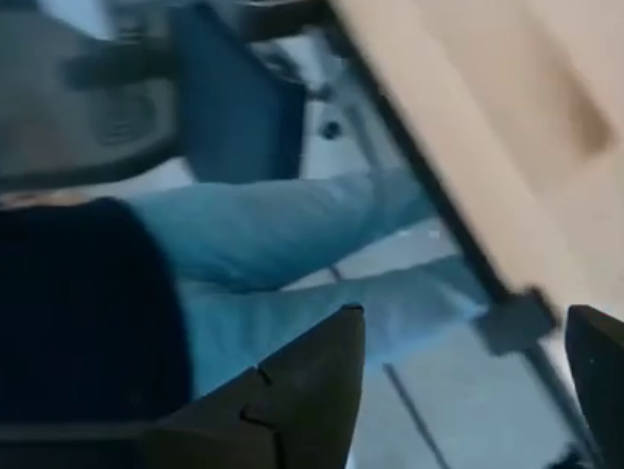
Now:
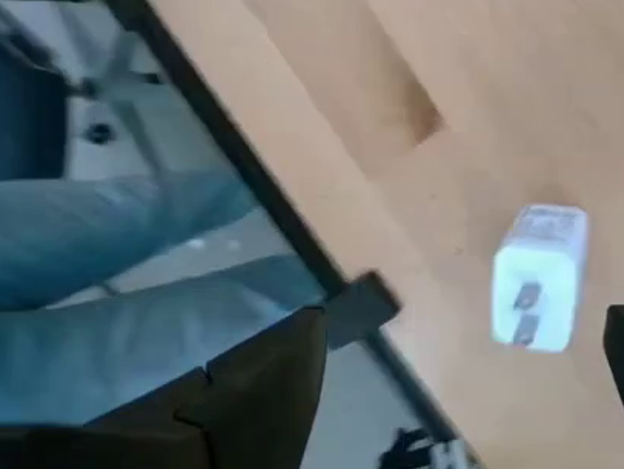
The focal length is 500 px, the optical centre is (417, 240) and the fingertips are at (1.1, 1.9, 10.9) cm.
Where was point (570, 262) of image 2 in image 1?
out of view
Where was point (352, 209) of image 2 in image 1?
[518, 222]
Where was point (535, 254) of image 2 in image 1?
out of view
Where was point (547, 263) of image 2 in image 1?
out of view
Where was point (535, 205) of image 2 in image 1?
out of view
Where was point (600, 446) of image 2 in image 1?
out of view
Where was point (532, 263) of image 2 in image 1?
out of view
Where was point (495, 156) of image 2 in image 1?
out of view
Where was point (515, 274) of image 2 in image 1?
out of view
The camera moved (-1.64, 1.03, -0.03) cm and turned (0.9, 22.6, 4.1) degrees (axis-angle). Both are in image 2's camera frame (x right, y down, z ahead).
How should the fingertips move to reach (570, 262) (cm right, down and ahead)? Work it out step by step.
Same point in image 1: out of view, so can't triangulate
Estimated depth ≈ 15.9 cm
Right of the camera = (x - centre x) × depth / focal length = (570 - 417) × 15.9 / 500 = 4.9 cm
Down from the camera = (y - centre y) × depth / focal length = (262 - 240) × 15.9 / 500 = 0.7 cm
Offset = (right, down, depth) - fingertips = (4.9, 0.7, 15.9) - (1.1, 1.9, 10.9) = (3.8, -1.2, 5.0) cm
Between the fingers? no
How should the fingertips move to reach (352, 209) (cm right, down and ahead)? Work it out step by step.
Same point in image 1: (518, 222)
Lens distortion: small
Without the rotation = (518, 222) rotated by (-0.9, -22.6, -4.1) degrees = (317, 230)
Parallax in x = 317 - 352 = -35 px
Pixels from centre = 317 - 417 = -100 px
Depth = (focal length × move right - pixels from centre × move ahead) / parallax = (500 × (-1.64) - (-100) × (-0.03)) / (-35) = (-820 - 3) / (-35) = -823 / (-35) = 23.5 cm
Right of the camera = (x - centre x) × depth / focal length = (352 - 417) × 23.5 / 500 = -3.1 cm
Down from the camera = (y - centre y) × depth / focal length = (209 - 240) × 23.5 / 500 = -1.5 cm
Offset = (right, down, depth) - fingertips = (-3.1, -1.5, 23.5) - (1.1, 1.9, 10.9) = (-4.2, -3.4, 12.6) cm
Between the fingers? no
